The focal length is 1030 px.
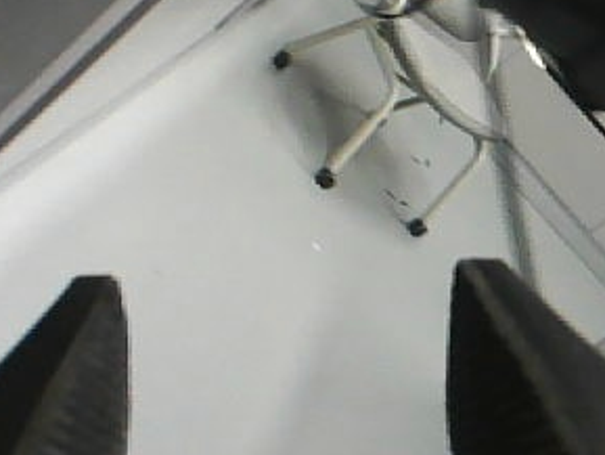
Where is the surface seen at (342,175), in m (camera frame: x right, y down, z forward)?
(0.106, -0.138, 2.764)

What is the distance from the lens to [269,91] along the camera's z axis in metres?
2.747

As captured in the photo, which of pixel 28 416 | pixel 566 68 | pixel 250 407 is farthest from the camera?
pixel 250 407

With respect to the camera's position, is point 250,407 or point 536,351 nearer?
point 536,351

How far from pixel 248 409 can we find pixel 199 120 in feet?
2.390

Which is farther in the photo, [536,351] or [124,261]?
[124,261]

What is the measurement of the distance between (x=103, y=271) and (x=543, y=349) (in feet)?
6.625

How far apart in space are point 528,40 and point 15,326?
1.571 metres

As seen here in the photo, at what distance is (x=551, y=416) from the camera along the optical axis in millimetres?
89

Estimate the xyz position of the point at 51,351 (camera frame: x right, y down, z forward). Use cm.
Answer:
(-2.3, 1.1, 9.8)

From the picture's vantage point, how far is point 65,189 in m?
1.845

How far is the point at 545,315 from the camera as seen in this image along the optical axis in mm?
106

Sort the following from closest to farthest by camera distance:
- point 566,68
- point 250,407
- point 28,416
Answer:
point 28,416 < point 566,68 < point 250,407

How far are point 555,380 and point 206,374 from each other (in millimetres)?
1801

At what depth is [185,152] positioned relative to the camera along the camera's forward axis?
2.220m

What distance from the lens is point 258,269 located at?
2.181 meters

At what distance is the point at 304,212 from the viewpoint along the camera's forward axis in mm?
2489

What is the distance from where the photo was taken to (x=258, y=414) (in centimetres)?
191.3

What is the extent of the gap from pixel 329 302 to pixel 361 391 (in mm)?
204

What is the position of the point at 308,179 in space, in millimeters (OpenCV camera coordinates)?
(16, -120, 2608)

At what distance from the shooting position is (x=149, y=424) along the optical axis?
72.22 inches

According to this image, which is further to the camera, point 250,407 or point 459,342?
point 250,407
